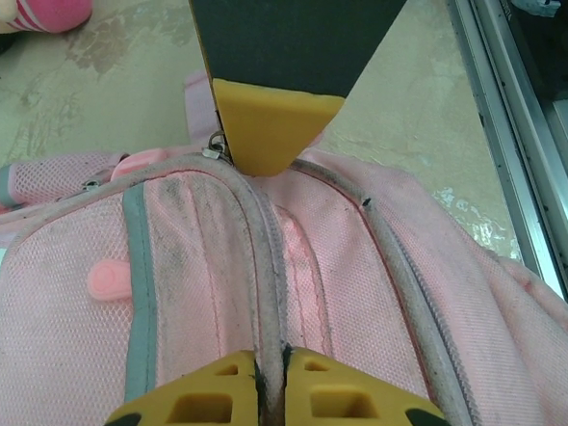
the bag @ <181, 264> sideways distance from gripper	1in left.
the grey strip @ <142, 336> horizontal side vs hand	Left.
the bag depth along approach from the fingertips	1in.
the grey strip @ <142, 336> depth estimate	4in.
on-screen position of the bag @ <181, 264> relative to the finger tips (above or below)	Above.
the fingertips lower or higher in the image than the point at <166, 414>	Higher.
